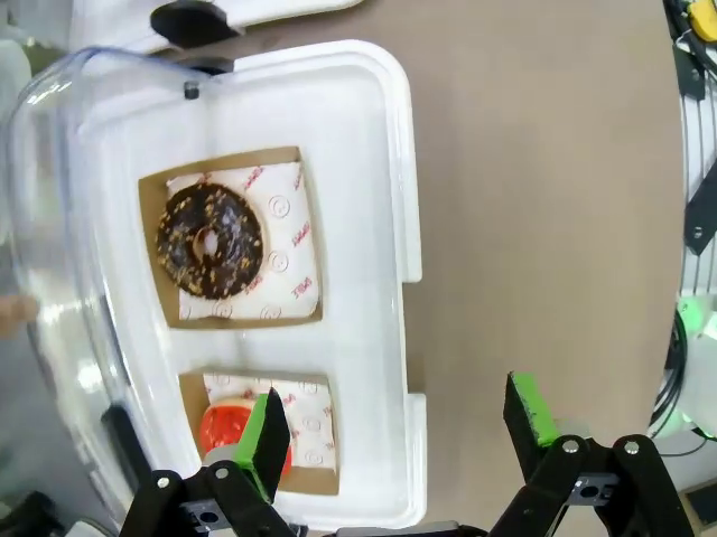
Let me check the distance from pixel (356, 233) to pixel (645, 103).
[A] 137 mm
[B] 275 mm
B
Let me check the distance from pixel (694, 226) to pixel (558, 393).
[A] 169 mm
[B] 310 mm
B
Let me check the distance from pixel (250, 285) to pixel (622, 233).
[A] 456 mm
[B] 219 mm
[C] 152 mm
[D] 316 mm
D
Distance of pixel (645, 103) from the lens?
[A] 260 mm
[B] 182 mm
A
